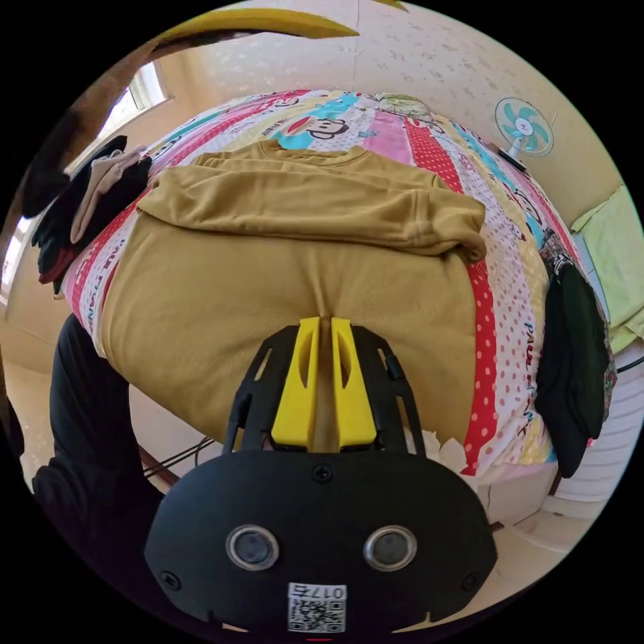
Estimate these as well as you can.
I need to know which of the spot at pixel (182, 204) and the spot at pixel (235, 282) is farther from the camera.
Of the spot at pixel (182, 204) and the spot at pixel (235, 282), the more distant from the viewpoint is the spot at pixel (182, 204).
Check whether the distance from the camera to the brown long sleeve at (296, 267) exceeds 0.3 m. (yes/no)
No
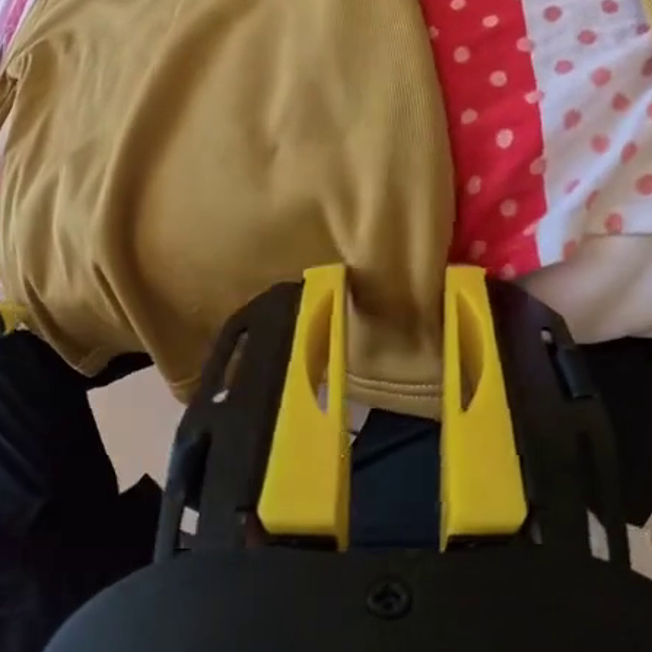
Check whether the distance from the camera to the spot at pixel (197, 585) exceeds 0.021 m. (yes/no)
Yes
